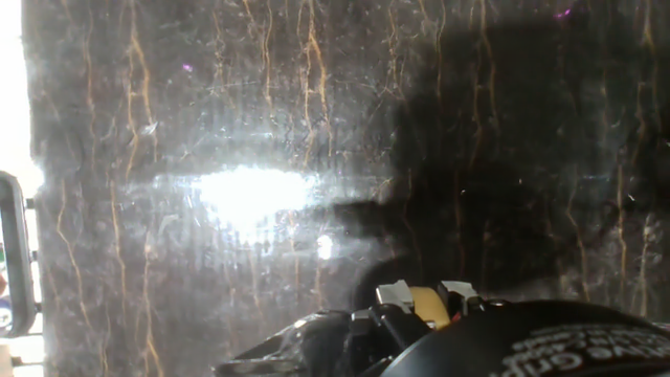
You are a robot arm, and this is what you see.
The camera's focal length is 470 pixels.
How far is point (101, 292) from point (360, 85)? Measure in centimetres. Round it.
28 centimetres
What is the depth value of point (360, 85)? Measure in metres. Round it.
0.41 metres
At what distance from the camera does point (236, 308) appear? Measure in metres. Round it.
0.41 metres
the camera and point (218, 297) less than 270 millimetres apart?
no
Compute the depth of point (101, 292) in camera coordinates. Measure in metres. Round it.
0.40 metres
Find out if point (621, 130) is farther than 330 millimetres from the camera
yes
